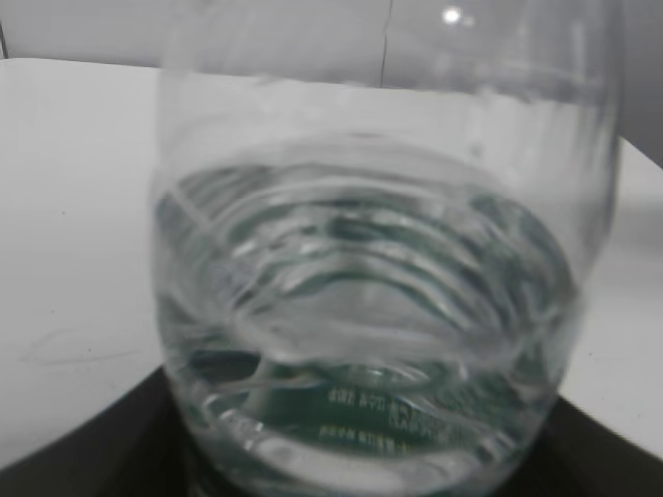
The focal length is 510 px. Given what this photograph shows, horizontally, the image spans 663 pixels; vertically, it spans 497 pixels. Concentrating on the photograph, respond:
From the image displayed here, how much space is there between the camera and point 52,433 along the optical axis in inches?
6.02

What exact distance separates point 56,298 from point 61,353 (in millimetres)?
31

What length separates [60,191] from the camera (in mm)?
271

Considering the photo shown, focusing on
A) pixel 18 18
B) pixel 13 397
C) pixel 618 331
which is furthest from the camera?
pixel 18 18

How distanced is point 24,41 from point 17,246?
28.7 cm

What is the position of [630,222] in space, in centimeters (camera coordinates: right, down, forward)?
(17.9, -0.7, 31.1)

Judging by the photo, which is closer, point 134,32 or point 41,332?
point 41,332

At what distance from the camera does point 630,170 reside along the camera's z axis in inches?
15.01

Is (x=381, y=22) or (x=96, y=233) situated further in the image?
(x=381, y=22)

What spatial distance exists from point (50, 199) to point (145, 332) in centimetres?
11.6

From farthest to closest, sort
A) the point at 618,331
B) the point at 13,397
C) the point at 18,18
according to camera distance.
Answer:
1. the point at 18,18
2. the point at 618,331
3. the point at 13,397

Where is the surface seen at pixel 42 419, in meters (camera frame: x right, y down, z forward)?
(-0.091, 0.058, 0.160)

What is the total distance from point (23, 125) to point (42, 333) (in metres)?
0.19

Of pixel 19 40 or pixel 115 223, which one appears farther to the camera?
pixel 19 40

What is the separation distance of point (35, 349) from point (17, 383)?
0.61 inches

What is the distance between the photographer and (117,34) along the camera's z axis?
1.400 ft

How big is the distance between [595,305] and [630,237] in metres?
0.08

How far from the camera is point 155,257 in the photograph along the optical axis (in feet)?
0.76

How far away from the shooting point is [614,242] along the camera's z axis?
0.947ft

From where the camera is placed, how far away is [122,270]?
22.6cm

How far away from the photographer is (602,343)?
0.21 m

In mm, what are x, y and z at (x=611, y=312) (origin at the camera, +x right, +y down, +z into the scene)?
(125, 35, 232)

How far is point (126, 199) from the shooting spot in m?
0.28
